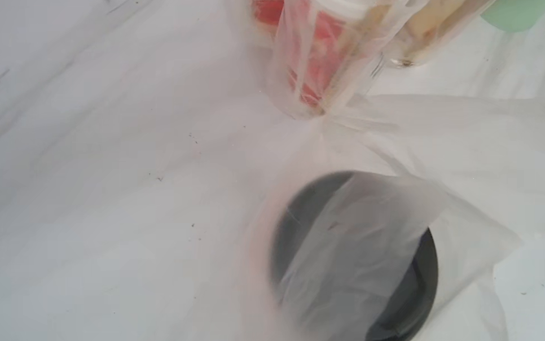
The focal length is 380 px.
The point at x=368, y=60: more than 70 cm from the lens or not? no
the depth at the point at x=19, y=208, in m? 0.356 m
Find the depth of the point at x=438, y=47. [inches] 15.5 in
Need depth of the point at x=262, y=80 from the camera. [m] 0.411 m
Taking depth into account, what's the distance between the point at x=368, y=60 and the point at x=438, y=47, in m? 0.156 m
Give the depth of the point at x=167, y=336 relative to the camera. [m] 0.333 m
